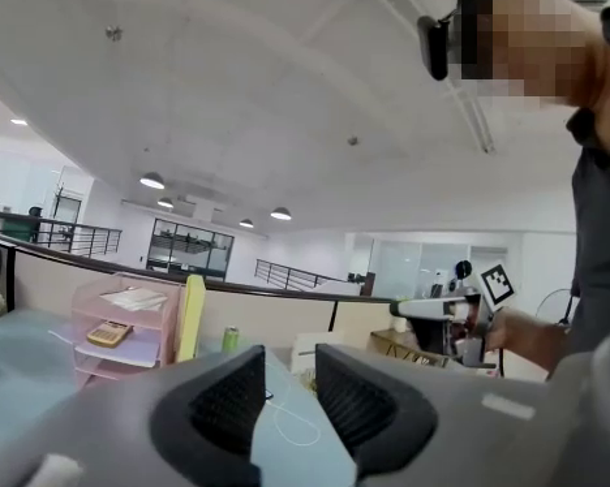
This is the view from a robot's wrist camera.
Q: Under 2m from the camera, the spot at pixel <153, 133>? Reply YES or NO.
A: NO
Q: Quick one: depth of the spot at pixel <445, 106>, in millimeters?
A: 2196
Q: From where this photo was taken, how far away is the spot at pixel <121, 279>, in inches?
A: 19.7
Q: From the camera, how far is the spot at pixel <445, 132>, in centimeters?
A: 267.7
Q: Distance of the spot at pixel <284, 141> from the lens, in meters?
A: 3.767
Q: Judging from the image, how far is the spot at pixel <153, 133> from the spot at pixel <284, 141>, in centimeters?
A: 306.3
